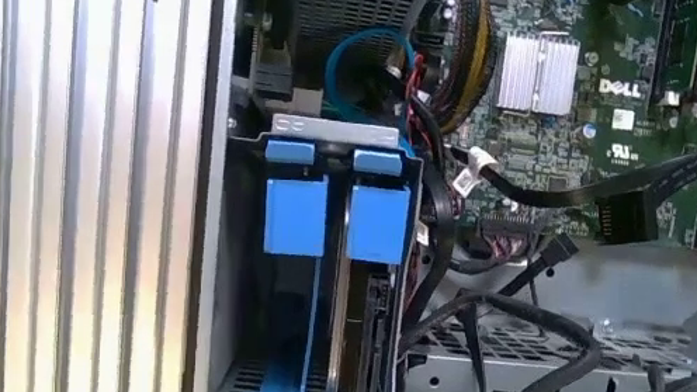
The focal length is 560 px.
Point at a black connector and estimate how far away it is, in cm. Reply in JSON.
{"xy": [628, 219], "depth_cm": 14.7}
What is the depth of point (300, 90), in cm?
24.1
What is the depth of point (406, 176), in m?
0.199
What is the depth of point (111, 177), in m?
0.338
